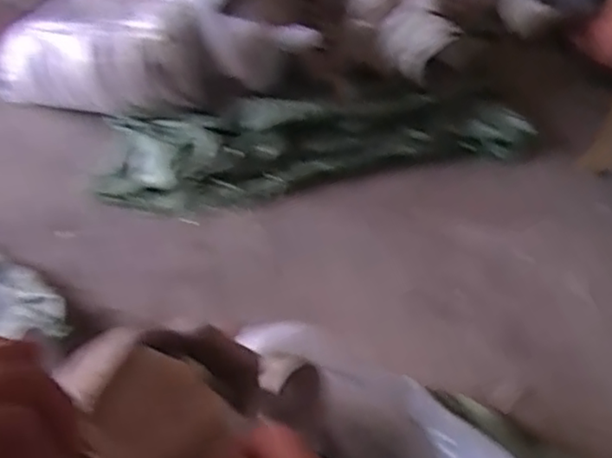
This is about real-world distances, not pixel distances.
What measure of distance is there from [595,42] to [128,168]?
1018 millimetres

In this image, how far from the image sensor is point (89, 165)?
119.4cm

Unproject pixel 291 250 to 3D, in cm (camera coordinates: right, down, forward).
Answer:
(-2.2, 3.3, 106.2)

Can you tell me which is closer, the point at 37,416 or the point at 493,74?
the point at 37,416

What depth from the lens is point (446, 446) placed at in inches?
30.36

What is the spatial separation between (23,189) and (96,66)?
0.249 m

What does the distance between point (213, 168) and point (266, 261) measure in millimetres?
220

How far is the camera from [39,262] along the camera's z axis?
3.488 ft

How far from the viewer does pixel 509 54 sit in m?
1.424

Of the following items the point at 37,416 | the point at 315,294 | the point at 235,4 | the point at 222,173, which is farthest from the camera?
the point at 235,4

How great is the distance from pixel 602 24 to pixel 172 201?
995mm

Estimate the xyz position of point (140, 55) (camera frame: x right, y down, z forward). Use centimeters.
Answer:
(-27.7, -29.2, 116.5)

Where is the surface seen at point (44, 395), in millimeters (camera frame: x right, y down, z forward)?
(-119, 76, 321)

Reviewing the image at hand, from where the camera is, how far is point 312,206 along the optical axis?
1.125 metres

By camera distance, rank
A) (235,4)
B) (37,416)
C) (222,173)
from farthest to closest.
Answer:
1. (235,4)
2. (222,173)
3. (37,416)

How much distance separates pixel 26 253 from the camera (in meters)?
1.083

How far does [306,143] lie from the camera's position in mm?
1234

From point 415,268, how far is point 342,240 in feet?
0.408

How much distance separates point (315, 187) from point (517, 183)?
0.353 metres

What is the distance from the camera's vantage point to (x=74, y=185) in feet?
3.822

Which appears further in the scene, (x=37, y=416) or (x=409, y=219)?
(x=409, y=219)

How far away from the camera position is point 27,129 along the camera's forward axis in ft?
4.049

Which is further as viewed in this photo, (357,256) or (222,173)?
(222,173)
